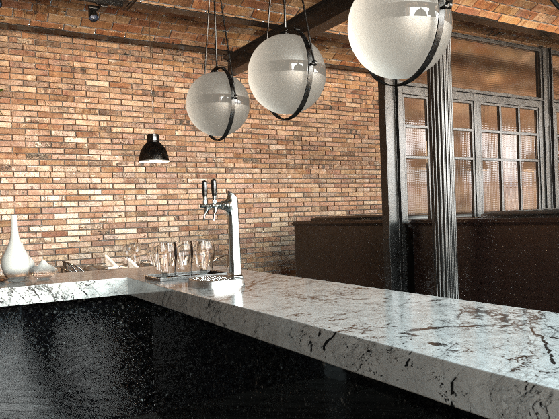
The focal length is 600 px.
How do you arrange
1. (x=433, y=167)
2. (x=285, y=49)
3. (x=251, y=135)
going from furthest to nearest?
1. (x=251, y=135)
2. (x=433, y=167)
3. (x=285, y=49)

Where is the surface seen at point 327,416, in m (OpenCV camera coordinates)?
(0.17, 0.74, 2.11)

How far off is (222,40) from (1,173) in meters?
3.21

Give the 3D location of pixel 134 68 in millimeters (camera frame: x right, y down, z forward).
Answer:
(-1882, -1832, 7886)

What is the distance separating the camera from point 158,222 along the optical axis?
26.2 feet

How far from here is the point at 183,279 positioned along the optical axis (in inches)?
131

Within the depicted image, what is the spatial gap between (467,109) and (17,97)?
5171 mm

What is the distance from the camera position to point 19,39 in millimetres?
7219

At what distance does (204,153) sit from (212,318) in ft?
19.8

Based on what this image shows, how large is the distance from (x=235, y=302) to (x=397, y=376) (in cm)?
100

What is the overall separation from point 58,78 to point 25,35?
595mm

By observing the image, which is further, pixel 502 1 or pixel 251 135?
pixel 251 135

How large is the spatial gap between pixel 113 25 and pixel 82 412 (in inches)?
199

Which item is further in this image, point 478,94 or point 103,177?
point 103,177

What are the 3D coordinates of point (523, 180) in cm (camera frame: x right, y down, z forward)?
(277, -33, 667)

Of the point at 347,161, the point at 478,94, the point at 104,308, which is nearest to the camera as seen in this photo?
the point at 104,308

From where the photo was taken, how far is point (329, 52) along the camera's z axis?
28.8 feet

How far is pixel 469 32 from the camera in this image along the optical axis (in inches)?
322

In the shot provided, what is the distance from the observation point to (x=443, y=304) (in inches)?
83.2

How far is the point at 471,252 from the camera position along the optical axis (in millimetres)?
5006

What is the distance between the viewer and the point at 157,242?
11.3ft

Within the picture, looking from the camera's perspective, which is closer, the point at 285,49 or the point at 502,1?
the point at 285,49

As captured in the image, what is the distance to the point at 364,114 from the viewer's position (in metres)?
9.75
